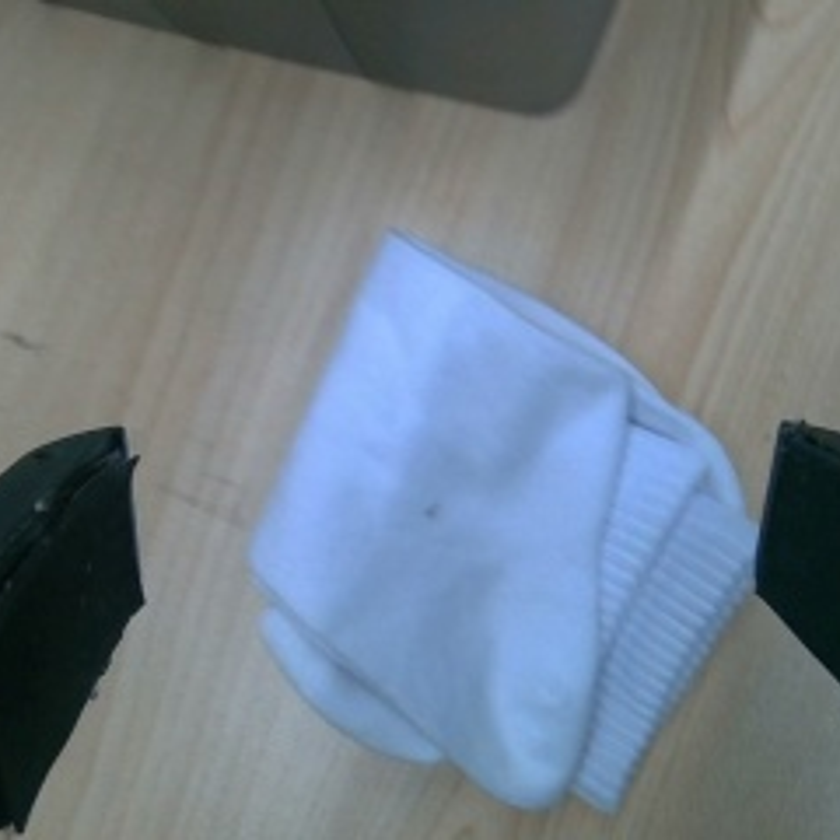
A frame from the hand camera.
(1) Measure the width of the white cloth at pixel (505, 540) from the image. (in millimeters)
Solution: About 105 millimeters
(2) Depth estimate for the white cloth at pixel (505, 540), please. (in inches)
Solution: About 6.7 inches
